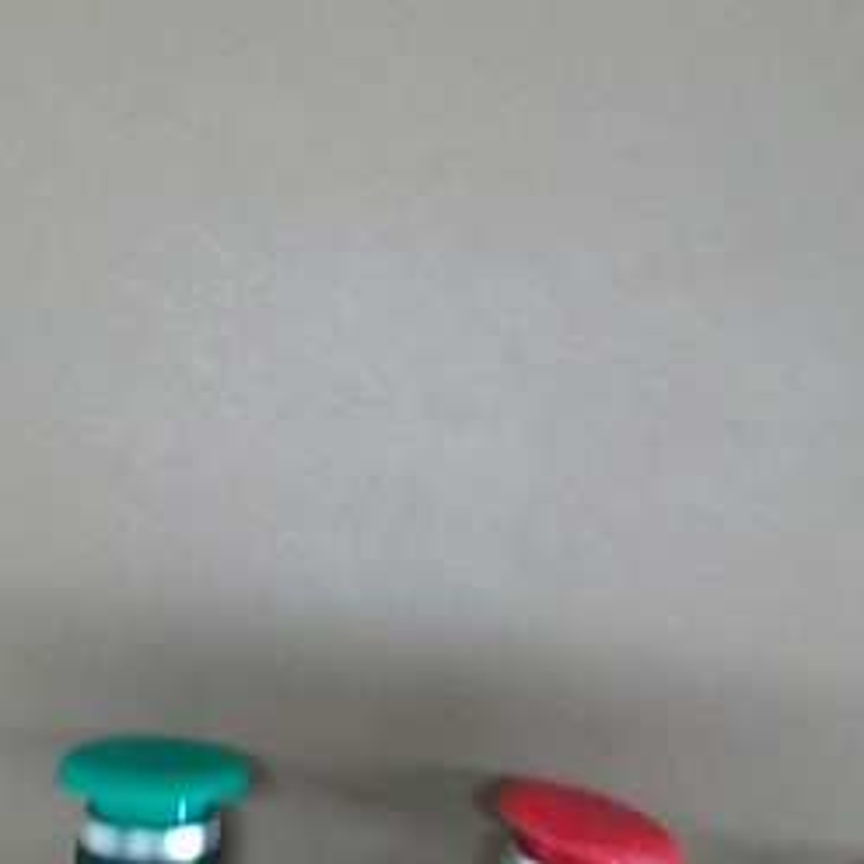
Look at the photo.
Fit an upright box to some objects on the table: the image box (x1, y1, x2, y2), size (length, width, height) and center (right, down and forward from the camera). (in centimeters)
- green push button switch: [56, 738, 248, 829], [3.5, 1.4, 3.2], [-5.6, 7.1, 27.2] cm

